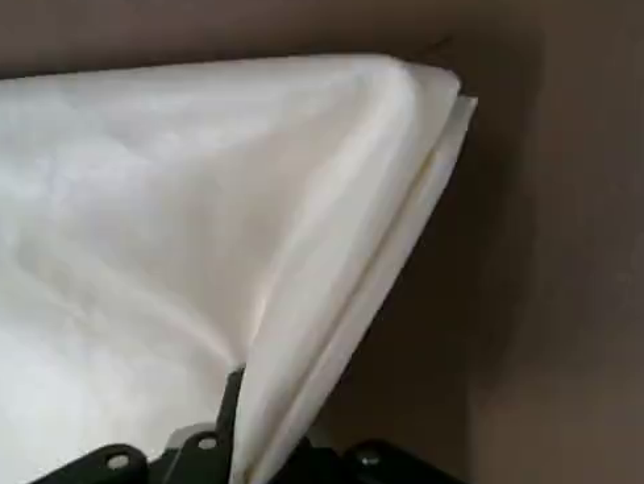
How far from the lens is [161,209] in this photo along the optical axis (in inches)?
5.24

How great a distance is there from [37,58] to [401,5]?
102 millimetres

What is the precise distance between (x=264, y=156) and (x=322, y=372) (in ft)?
0.177

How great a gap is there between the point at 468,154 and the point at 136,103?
0.086m

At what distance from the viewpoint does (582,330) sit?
0.145m

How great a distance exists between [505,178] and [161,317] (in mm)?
102

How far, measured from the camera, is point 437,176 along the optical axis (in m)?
0.117

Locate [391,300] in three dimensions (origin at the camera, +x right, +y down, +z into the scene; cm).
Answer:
(2.0, 1.6, 14.8)

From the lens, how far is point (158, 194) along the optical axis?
0.432 feet

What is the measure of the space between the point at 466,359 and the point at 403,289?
28 millimetres

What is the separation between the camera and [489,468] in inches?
6.35

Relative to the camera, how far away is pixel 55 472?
0.102 m

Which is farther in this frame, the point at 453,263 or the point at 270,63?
the point at 453,263

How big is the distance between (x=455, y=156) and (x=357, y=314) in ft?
0.142

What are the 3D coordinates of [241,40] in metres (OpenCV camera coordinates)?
(-0.021, -0.053, 0.131)

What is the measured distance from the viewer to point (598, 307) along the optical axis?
0.143 m

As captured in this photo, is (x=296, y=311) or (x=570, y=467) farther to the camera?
(x=570, y=467)

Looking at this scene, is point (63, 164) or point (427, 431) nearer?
point (63, 164)

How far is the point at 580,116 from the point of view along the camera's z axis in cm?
12.9

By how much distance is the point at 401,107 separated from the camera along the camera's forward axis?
4.40 inches

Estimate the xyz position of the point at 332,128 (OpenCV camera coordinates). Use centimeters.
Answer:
(0.2, -2.7, 12.0)
